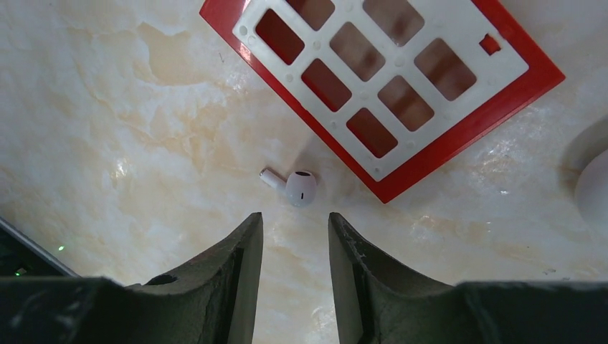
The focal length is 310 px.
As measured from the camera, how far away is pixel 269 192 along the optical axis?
169mm

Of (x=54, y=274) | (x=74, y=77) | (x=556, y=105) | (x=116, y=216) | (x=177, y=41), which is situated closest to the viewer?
(x=556, y=105)

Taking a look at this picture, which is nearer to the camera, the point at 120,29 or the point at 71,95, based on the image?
the point at 120,29

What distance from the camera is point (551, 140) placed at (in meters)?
0.11

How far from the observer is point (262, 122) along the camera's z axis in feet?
0.50

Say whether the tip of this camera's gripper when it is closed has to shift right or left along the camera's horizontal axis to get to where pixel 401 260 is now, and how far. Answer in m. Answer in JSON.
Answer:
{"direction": "right", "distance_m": 0.054}

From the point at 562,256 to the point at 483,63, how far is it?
0.330ft

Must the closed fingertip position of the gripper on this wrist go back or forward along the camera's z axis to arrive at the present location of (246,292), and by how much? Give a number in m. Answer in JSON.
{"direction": "back", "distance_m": 0.054}

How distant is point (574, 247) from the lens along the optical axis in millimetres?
127

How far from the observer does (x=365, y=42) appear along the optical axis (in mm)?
93

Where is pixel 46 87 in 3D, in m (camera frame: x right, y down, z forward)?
(-0.164, -0.055, 0.195)

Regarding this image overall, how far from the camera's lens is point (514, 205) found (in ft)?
0.42

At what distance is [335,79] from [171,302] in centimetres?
8.0

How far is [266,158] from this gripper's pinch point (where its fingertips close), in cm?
3.5

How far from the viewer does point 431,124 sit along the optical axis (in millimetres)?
94

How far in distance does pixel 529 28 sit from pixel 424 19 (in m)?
0.05

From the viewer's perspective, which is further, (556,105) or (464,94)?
(556,105)

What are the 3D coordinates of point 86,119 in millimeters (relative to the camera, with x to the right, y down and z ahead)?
(-138, -35, 195)

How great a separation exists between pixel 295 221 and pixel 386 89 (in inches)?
3.77

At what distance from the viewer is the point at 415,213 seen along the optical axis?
145 millimetres

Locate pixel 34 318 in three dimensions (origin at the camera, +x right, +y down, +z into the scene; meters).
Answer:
(-0.027, 0.015, 0.031)

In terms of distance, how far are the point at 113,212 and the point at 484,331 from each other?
25.2cm

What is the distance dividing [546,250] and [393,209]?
6.6 centimetres

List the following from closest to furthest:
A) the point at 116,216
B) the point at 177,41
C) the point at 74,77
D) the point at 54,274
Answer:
the point at 177,41
the point at 74,77
the point at 116,216
the point at 54,274

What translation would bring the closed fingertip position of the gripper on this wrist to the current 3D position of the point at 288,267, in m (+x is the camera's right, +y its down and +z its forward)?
(-0.006, 0.036, 0.039)

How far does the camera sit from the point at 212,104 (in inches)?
6.23

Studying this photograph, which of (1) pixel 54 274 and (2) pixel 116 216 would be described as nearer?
(2) pixel 116 216
